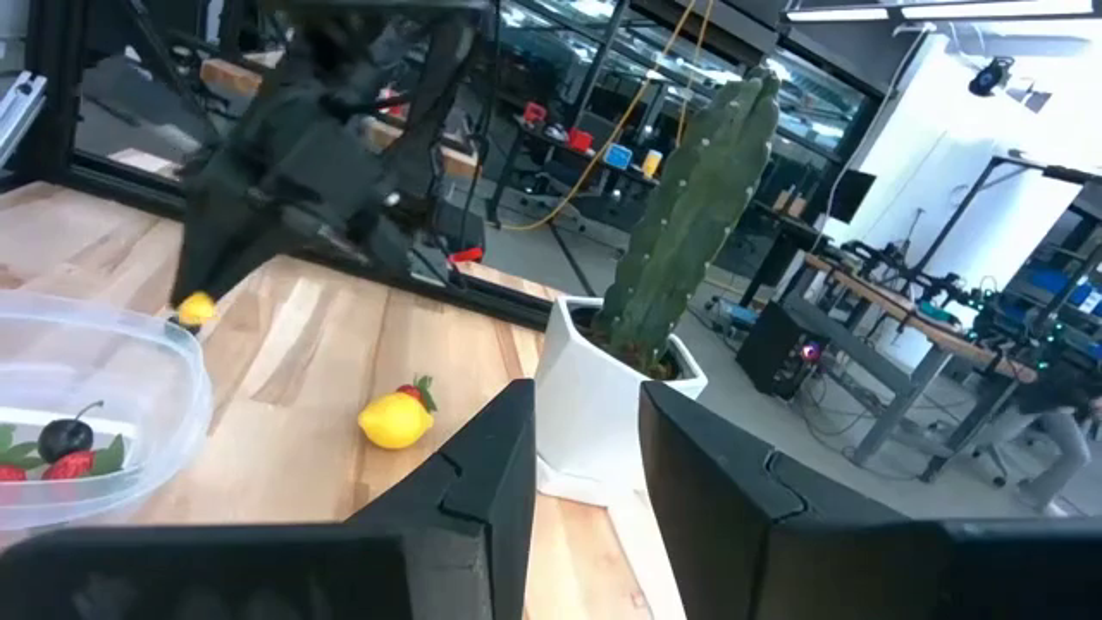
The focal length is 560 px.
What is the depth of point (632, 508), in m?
0.506
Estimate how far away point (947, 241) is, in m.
4.065
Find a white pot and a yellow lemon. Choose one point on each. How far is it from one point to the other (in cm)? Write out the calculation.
White pot: at (588, 384), depth ≈ 43.8 cm
Yellow lemon: at (396, 421), depth ≈ 42.9 cm
Offset across the image ≈ 14.9 cm
Depth offset = 43.8 - 42.9 = 0.9 cm
Distance = √(offset across the image² + depth offset²) = √(14.9² + 0.9²) = 14.9 cm
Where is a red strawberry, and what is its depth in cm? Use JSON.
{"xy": [71, 467], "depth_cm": 28.9}
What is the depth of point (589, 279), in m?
3.974
